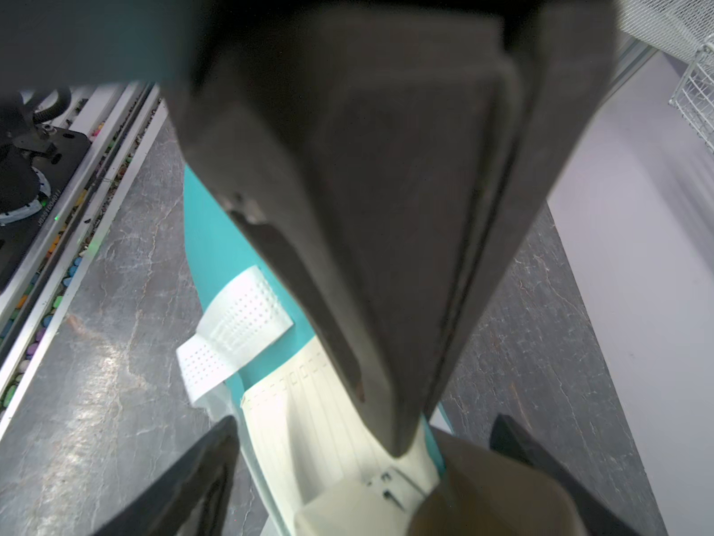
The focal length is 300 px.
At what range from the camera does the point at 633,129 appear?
475 mm

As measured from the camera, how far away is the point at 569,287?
1.705 ft

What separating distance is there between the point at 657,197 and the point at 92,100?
2.656 feet

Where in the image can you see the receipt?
[318,417]

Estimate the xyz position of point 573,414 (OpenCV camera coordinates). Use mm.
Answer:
(298, 188, 410)

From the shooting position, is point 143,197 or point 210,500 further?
point 143,197

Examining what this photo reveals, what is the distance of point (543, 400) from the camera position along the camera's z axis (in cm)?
40.6

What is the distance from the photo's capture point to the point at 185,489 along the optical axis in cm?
6.8

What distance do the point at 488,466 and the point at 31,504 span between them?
35.1 centimetres

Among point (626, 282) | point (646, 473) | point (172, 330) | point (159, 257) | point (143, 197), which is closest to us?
point (172, 330)

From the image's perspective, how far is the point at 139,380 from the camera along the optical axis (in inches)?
11.46

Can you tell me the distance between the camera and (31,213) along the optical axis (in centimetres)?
31.9

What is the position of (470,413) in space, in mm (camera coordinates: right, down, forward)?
(140, 166, 369)

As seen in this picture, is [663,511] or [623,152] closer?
[663,511]

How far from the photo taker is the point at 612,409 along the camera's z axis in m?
0.433

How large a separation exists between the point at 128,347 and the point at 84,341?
0.122 feet

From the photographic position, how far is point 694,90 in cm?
28.9

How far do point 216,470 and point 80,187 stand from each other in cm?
41.4
